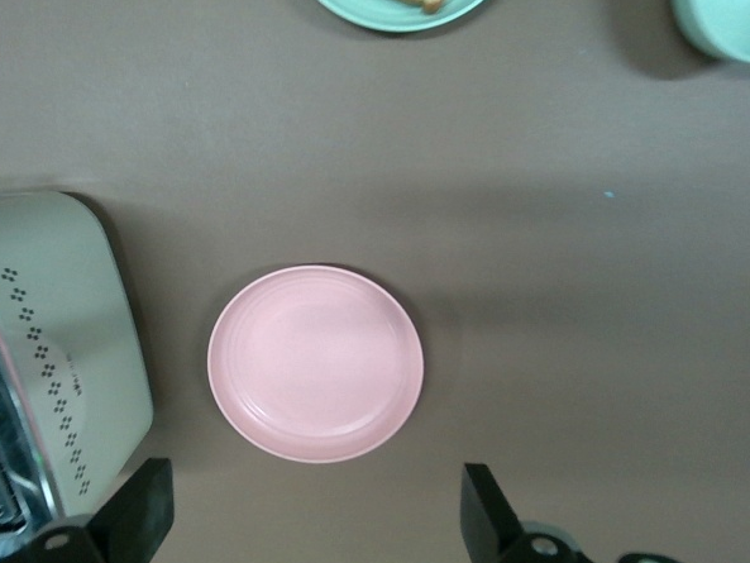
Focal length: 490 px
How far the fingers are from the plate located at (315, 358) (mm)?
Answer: 309
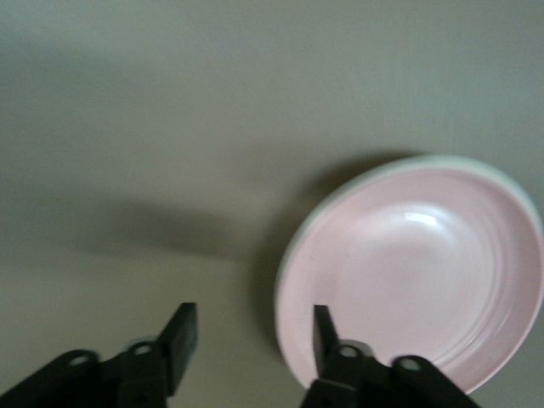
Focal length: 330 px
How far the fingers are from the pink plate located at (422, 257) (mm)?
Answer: 137
